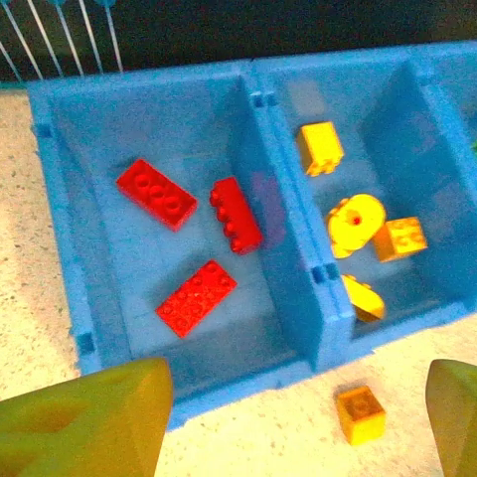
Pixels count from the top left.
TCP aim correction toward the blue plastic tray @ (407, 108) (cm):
right by 10.0, then up by 1.8
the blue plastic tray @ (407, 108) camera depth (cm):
35.5
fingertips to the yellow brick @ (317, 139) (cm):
31.8
